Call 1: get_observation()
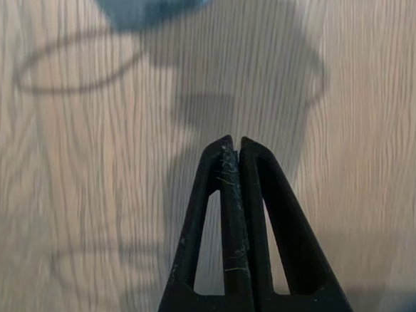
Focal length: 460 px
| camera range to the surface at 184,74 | 17 inches. |
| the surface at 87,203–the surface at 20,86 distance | 5 inches. |
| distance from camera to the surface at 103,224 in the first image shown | 19 inches. |
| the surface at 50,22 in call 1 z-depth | 16 inches. |
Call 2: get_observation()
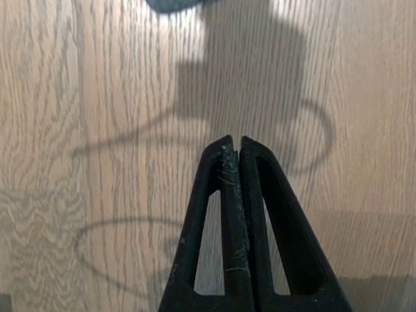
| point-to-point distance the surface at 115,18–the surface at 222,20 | 4 inches. |
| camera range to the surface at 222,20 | 18 inches. |
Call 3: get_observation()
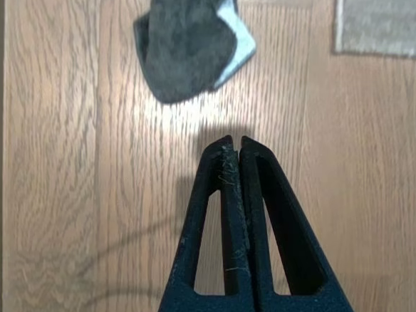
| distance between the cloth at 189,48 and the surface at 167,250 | 10 inches. |
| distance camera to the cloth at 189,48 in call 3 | 21 inches. |
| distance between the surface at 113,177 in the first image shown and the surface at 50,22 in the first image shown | 6 inches. |
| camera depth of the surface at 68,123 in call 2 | 19 inches. |
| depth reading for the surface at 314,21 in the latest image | 22 inches. |
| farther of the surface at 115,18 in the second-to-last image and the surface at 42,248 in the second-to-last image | The surface at 42,248 in the second-to-last image. |
